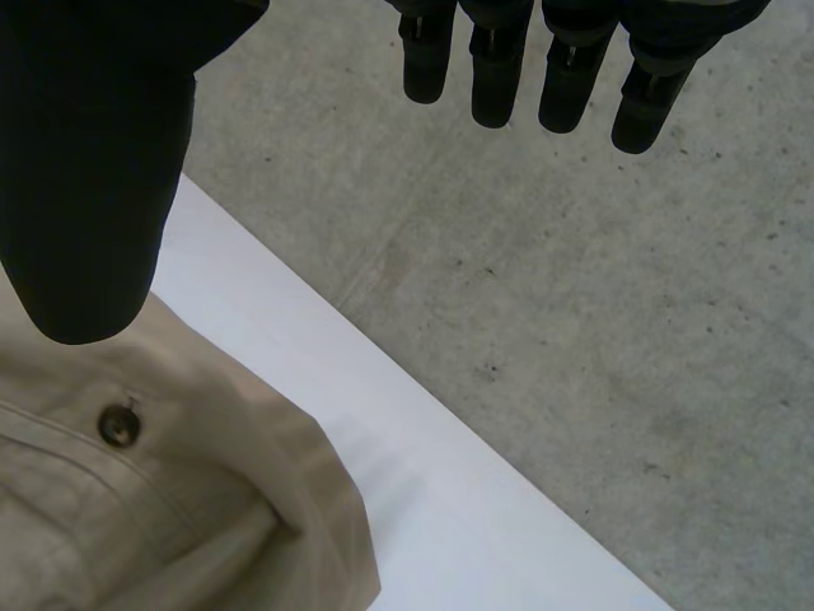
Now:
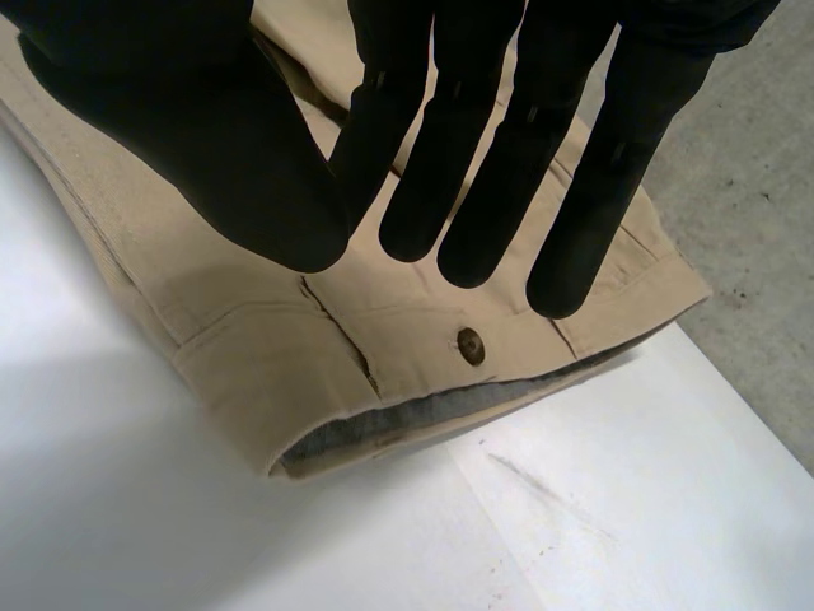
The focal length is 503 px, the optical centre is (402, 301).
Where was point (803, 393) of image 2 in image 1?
[562, 453]
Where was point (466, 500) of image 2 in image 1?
out of view
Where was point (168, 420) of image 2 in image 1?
out of view
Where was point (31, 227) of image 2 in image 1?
out of view
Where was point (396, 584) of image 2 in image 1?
out of view
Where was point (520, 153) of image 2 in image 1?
out of view
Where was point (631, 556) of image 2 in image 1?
out of view
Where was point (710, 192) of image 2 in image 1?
[444, 273]
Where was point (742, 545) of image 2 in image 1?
out of view
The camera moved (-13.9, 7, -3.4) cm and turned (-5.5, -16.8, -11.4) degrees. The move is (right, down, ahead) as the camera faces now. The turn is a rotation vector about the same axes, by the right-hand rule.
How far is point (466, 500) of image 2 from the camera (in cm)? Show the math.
In image 1: out of view, so can't triangulate
Estimated depth ≈ 19.2 cm
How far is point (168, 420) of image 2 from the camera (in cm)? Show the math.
In image 1: out of view, so can't triangulate
Estimated depth ≈ 14.3 cm
